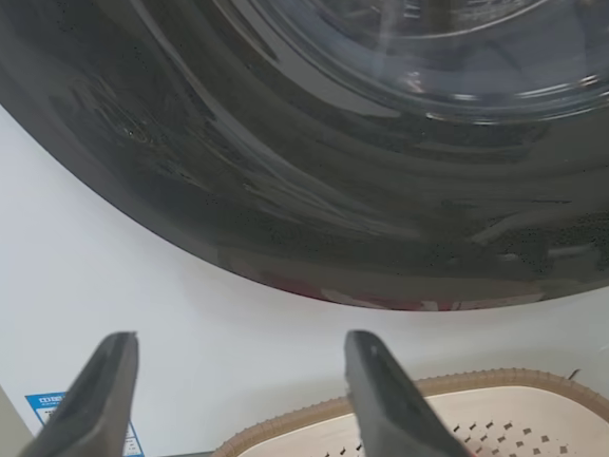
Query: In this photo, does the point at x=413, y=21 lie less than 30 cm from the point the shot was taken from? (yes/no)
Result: Yes.
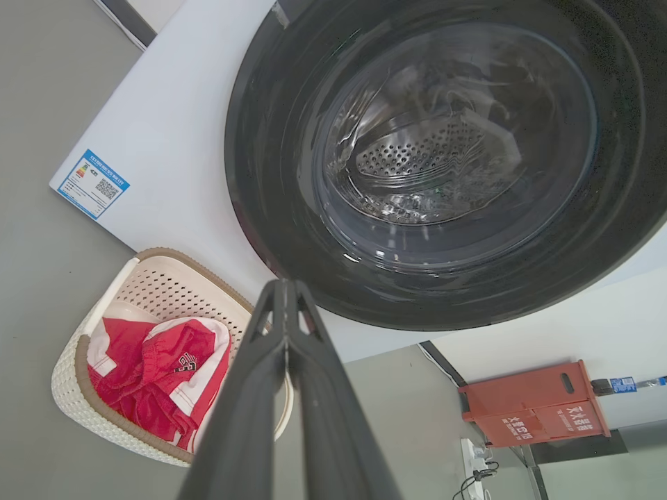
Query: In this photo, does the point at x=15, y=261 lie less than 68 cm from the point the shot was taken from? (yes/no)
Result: Yes.
